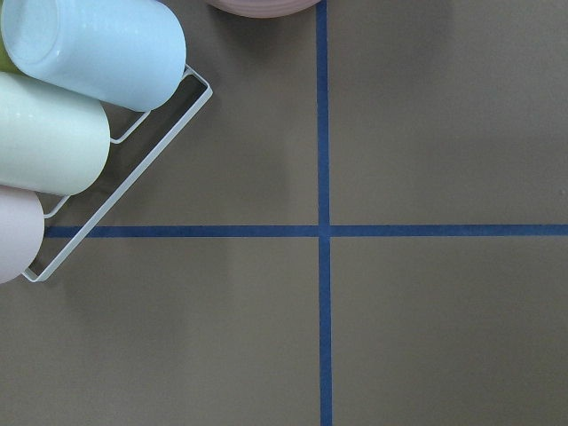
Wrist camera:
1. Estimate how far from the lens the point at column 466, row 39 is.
Somewhere near 36.6 centimeters.
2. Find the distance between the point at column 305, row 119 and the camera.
Its depth is about 36.3 centimeters.
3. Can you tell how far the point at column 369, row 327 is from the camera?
It's 34.5 centimeters away.
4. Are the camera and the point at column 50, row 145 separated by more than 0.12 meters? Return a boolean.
true
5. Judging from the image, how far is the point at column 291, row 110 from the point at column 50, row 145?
It's about 19.6 centimeters.
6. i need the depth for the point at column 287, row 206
Looks like 35.6 centimeters.
